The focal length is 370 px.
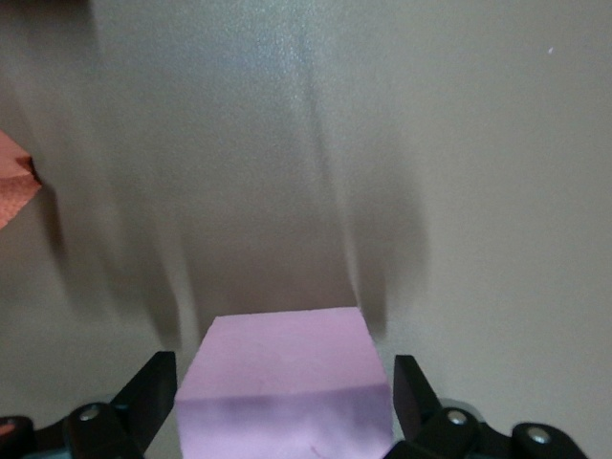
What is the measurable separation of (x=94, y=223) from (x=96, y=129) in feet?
0.125

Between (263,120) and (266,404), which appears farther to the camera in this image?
(263,120)

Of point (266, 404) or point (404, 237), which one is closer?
point (266, 404)

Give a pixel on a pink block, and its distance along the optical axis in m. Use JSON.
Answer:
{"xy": [284, 378], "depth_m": 0.113}

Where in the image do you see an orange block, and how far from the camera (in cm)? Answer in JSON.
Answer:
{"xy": [14, 186], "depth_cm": 13.2}

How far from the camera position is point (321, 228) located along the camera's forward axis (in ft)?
0.520

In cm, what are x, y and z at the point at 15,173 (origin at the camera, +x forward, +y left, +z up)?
(13.0, 10.4, 2.1)

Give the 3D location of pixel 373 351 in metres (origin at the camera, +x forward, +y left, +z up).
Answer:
(0.126, -0.022, -0.040)

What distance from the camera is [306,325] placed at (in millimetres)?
148

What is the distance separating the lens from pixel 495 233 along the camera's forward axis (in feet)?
0.535

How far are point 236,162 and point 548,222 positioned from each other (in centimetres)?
13.9

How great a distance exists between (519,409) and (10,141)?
0.836 ft

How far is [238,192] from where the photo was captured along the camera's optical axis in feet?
0.505

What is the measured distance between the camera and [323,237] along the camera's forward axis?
15.9 centimetres

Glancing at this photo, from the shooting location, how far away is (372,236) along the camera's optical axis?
160mm

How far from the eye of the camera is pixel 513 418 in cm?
18.1

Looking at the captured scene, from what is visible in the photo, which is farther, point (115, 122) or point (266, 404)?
point (115, 122)

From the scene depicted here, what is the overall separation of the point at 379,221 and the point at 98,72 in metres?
0.127

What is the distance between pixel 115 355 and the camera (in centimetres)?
16.4
